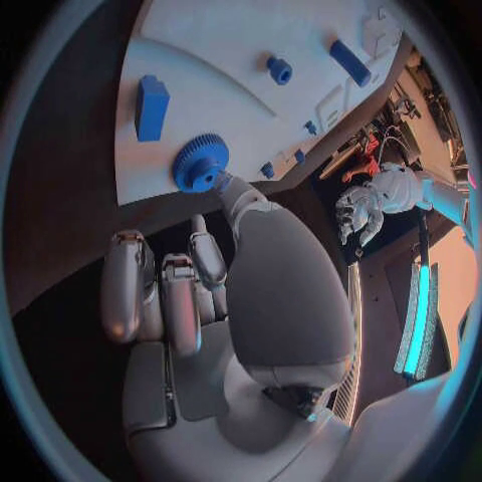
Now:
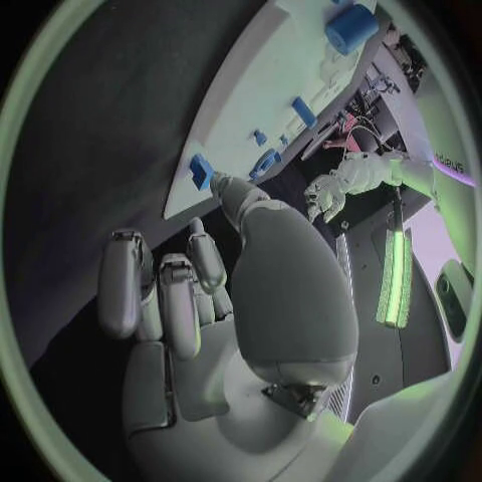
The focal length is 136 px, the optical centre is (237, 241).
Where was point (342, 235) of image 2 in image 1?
[355, 263]
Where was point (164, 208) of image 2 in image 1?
[115, 190]
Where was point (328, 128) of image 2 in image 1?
[349, 148]
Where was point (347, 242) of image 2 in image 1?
[360, 271]
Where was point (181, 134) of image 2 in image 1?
[117, 36]
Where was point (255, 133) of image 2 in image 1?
[270, 64]
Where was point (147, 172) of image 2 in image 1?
[65, 110]
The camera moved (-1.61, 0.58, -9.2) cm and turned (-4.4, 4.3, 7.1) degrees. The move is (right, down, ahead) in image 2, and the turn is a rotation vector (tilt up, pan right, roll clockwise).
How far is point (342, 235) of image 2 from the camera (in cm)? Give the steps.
Same point in image 1: (355, 263)
Lens distortion: too large to triangulate
Depth ≈ 240.0 cm
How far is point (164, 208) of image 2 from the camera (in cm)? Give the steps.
Same point in image 1: (115, 190)
Lens distortion: too large to triangulate
Depth ≈ 16.9 cm
